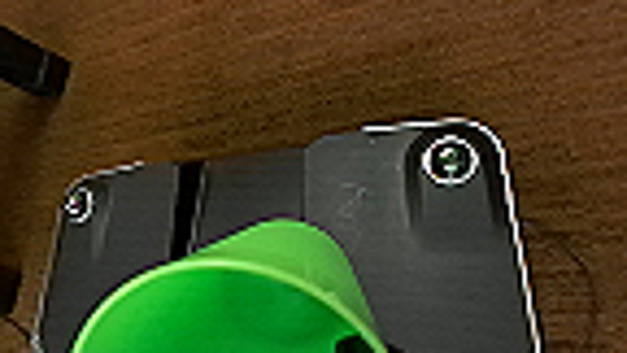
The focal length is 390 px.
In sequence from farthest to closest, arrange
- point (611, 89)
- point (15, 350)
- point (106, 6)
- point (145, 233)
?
point (106, 6)
point (15, 350)
point (611, 89)
point (145, 233)

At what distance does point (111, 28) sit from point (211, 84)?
392 mm

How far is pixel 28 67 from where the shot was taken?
101.5 centimetres

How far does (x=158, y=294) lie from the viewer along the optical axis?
0.14 metres

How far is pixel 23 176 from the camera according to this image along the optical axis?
3.460ft

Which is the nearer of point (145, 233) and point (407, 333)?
point (407, 333)

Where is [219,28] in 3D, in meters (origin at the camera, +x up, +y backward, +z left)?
(0.351, -0.936, 0.222)

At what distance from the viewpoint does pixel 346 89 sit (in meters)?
0.80

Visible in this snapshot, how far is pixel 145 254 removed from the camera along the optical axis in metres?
0.56

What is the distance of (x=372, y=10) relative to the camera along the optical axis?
816 mm

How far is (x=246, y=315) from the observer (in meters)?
0.18

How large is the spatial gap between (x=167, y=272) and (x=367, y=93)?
2.291 feet

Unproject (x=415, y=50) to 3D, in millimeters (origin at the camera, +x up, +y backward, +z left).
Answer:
(245, -770, -198)

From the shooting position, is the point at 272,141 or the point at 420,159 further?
the point at 272,141

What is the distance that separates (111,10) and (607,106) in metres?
1.17

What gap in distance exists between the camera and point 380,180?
46.7cm

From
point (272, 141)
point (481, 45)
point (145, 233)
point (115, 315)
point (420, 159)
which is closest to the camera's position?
point (115, 315)

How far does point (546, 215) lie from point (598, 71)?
0.26 m

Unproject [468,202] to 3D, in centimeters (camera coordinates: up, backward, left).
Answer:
(-2.8, -42.8, -16.7)

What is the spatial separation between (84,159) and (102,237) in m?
0.50

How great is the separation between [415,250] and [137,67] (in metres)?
0.87

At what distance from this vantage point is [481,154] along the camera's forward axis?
43.4 centimetres

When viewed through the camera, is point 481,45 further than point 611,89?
Yes
